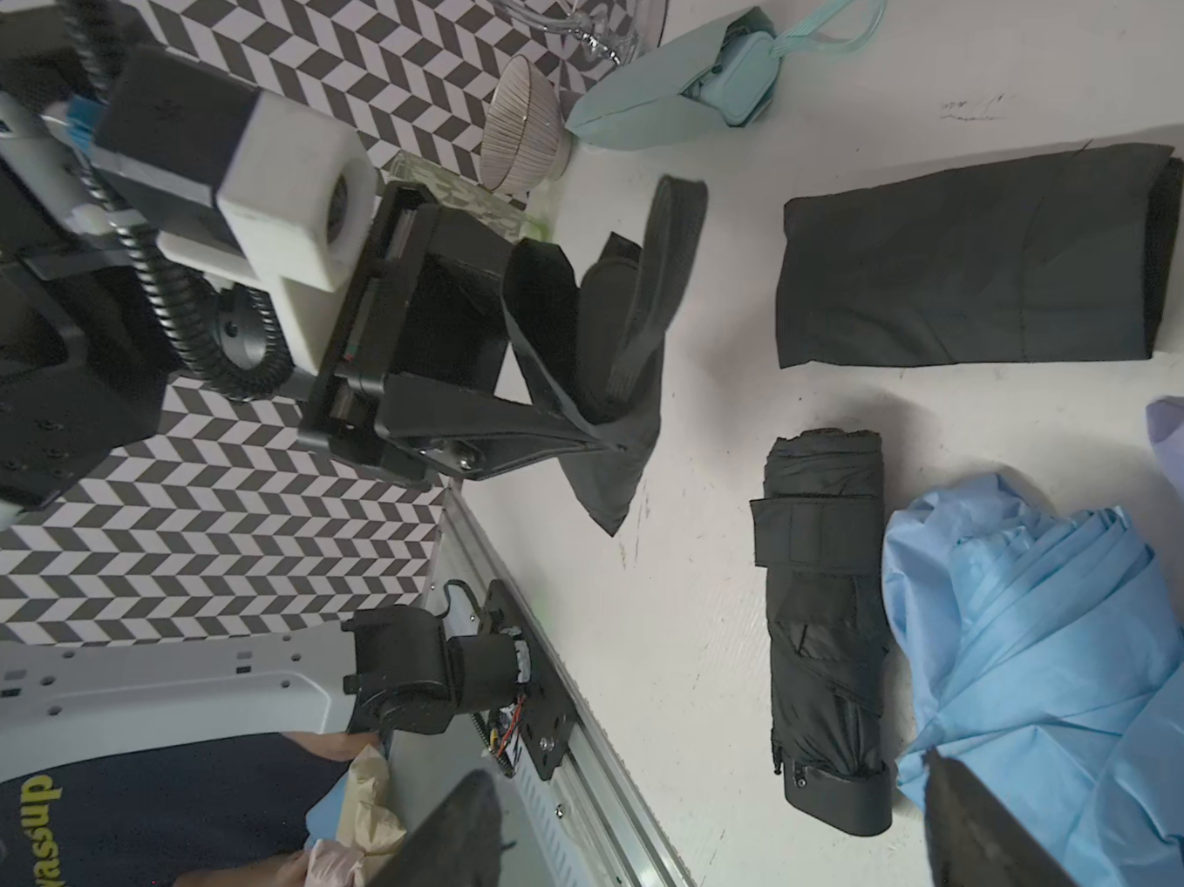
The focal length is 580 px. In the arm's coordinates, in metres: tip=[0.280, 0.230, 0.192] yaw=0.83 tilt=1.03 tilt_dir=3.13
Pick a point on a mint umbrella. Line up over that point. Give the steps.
Mint umbrella: pixel (699, 80)
Where the gripper would land: (977, 711)
Offset right in the picture ≈ -0.136 m
Offset up in the picture ≈ 0.325 m
Picture right, in the arm's axes = (cos(yaw), sin(yaw)) = (cos(0.83), sin(0.83)) = (0.675, 0.738)
Picture up, in the arm's axes = (-sin(yaw), cos(yaw)) = (-0.738, 0.675)
Move = offset right * picture right + offset up * picture up = -0.136 * (0.675, 0.738) + 0.325 * (-0.738, 0.675) = (-0.332, 0.119) m
Target = tip + move = (0.280, 0.230) + (-0.332, 0.119) = (-0.052, 0.349) m
Length of the move = sqrt((-0.332)^2 + 0.119^2) = 0.353 m
Lined up already (within 0.02 m)? 0.353 >= 0.02, so no
